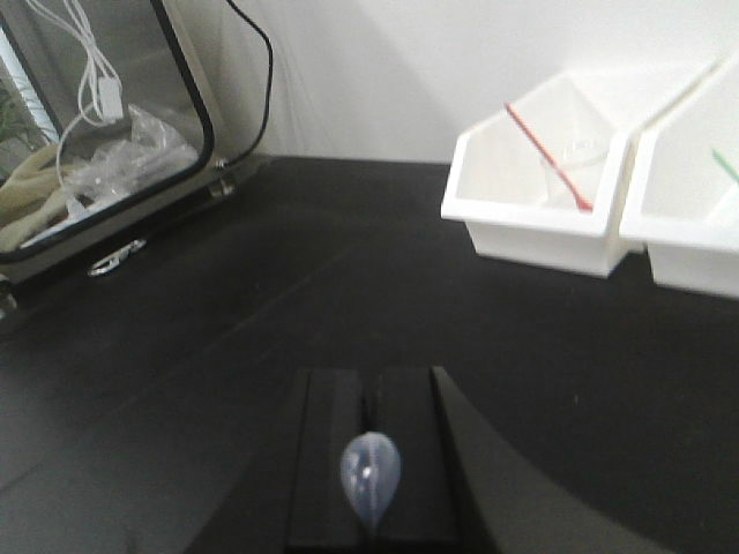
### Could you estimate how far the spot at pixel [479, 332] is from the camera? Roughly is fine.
Relative to the camera, the spot at pixel [479, 332] sits at a depth of 44 cm.

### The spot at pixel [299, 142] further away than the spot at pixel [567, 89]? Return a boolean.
true

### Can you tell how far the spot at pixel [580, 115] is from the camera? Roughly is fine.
Judging by eye, the spot at pixel [580, 115] is 59 cm from the camera.

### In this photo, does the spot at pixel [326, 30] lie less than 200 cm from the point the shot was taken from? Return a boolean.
true

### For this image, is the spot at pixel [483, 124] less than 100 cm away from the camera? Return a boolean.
true

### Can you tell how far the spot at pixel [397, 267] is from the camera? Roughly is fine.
From the lens, the spot at pixel [397, 267] is about 57 cm away.

